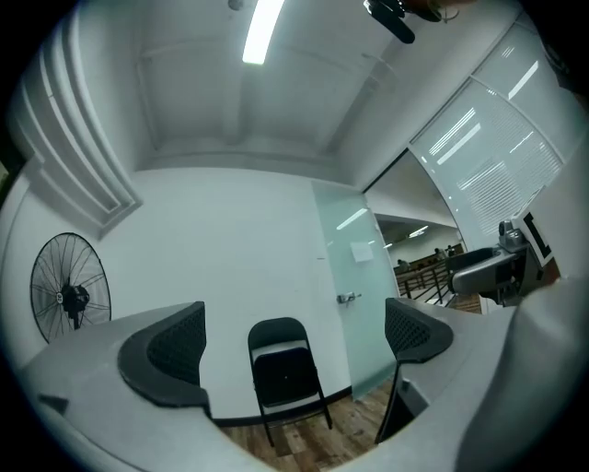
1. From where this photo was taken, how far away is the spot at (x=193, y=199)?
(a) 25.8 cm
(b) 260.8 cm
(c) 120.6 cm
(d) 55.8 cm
(c) 120.6 cm
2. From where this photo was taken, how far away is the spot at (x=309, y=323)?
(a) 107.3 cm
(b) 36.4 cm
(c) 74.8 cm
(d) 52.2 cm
(a) 107.3 cm
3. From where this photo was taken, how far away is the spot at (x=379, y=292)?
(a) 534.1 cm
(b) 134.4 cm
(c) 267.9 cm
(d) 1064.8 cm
(b) 134.4 cm
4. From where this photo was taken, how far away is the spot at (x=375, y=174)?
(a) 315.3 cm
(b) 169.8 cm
(b) 169.8 cm
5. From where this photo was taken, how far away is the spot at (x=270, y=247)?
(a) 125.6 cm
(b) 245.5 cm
(a) 125.6 cm
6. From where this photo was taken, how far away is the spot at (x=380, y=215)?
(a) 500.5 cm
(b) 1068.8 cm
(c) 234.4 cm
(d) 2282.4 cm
(c) 234.4 cm
